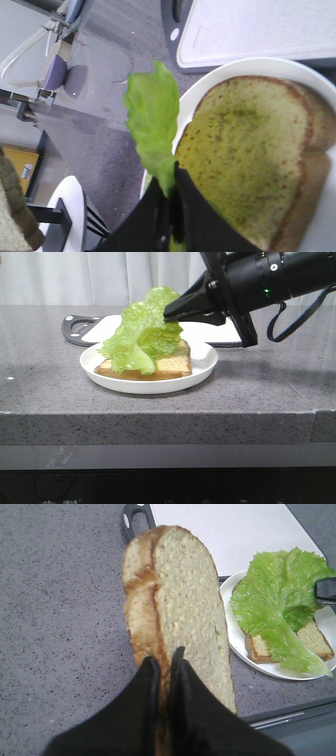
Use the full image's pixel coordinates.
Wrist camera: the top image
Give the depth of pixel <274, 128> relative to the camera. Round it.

about 14 cm

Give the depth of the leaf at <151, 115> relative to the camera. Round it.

about 10 cm

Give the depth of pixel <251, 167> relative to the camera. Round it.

about 15 cm

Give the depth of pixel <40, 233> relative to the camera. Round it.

about 27 cm

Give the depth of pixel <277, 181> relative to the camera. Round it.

about 13 cm

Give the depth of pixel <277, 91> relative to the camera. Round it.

about 15 cm

